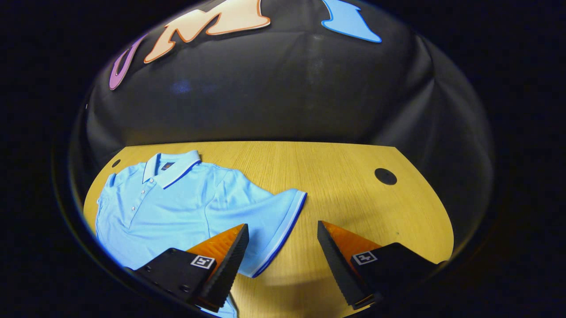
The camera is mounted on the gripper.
**Estimate how far point column 186, row 92 lies from point column 265, row 139 in the physical scene.
[A] 0.456 metres [B] 0.804 metres [C] 0.259 metres**
[C]

**Please report the distance between the lens and point column 377, row 218.
[A] 0.162 metres [B] 0.087 metres [C] 0.301 metres**
[A]

**Of point column 352, row 227 and point column 265, row 139, is the latter farther from the camera?
[A] No [B] Yes**
[B]

**Depth estimate for point column 186, row 92, please.
[A] 0.245 metres [B] 0.138 metres**
[A]

**Which is further off, point column 362, row 119 or point column 284, row 172?
[A] point column 362, row 119 [B] point column 284, row 172**
[A]

**Estimate the true distance between point column 377, row 218 and point column 362, row 119.
[A] 0.287 metres [B] 0.532 metres [C] 0.084 metres [D] 0.155 metres**
[A]

**In this image, is point column 203, row 133 over 0.18 metres away from the camera?
[A] Yes [B] No**
[A]

